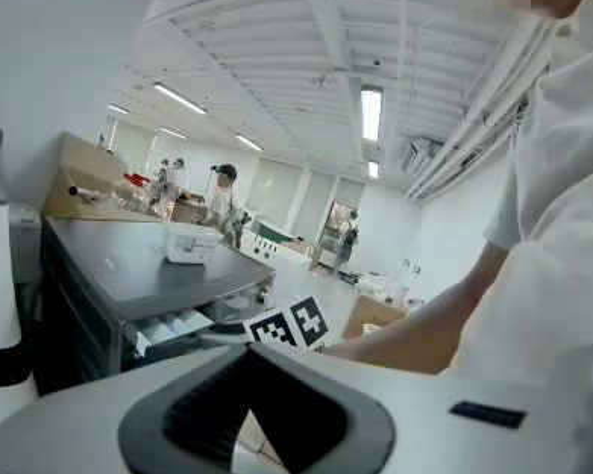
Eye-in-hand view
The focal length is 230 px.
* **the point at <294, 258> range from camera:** 3.538 m
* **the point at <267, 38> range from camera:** 1.828 m
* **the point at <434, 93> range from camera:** 1.918 m
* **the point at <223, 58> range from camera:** 2.311 m
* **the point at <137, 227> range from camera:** 0.652 m
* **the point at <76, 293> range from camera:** 0.314 m
